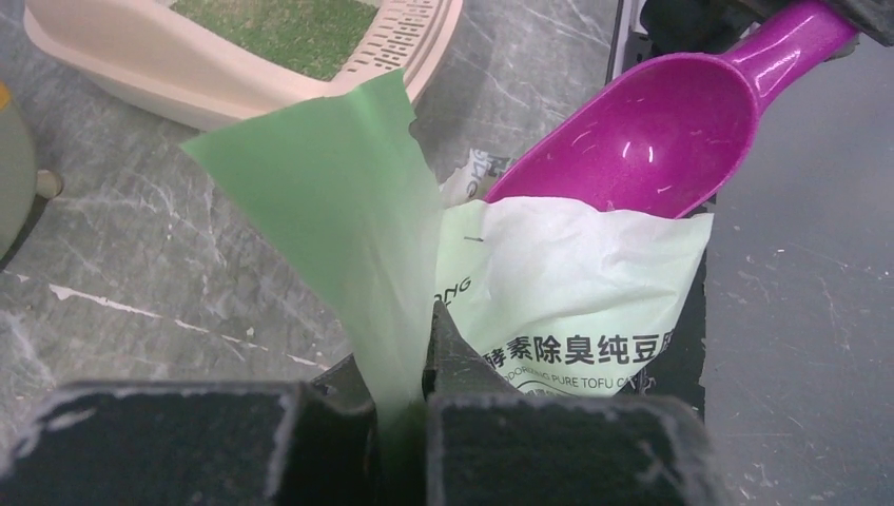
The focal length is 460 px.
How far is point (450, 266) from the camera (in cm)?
16.1
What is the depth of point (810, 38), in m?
0.159
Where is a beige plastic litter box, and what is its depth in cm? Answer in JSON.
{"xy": [153, 58], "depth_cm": 35.4}
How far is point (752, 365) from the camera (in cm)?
39.0
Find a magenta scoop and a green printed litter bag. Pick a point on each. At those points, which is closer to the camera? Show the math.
Magenta scoop: at (646, 150), depth: about 18.4 cm
Green printed litter bag: at (566, 276), depth: about 15.1 cm
Comparison: 15.1 < 18.4
Closer to the camera: green printed litter bag
